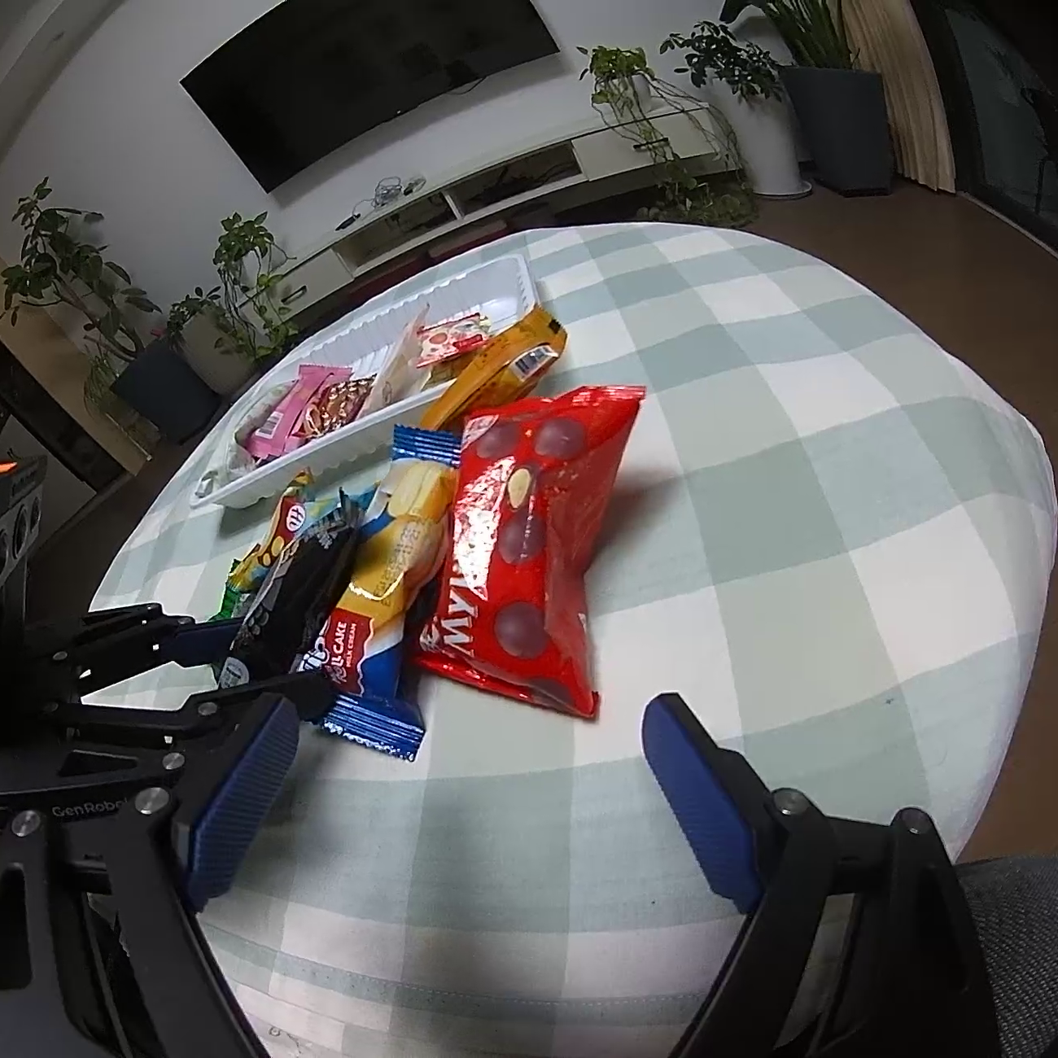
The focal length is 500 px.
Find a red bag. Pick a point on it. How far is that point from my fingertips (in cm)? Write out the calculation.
Where the fingertips would meet: at (470, 702), depth: about 12.9 cm
Red bag: at (539, 461), depth: about 16.1 cm
Ahead = object depth - fingertip depth = 16.1 - 12.9 = 3.2 cm
Right of the fingertips: about 2.3 cm
Down from the fingertips: about -7.1 cm
Distance = sqrt(ahead^2 + right^2 + down^2) = sqrt(3.2^2 + 2.3^2 + (-7.1)^2) = 8.1 cm
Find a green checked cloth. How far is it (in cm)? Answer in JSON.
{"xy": [824, 556], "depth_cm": 13.8}
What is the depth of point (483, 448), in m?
0.174
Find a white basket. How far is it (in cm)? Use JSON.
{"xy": [499, 288], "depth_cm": 35.9}
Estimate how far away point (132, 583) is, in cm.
37.9
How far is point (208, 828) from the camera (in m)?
0.066
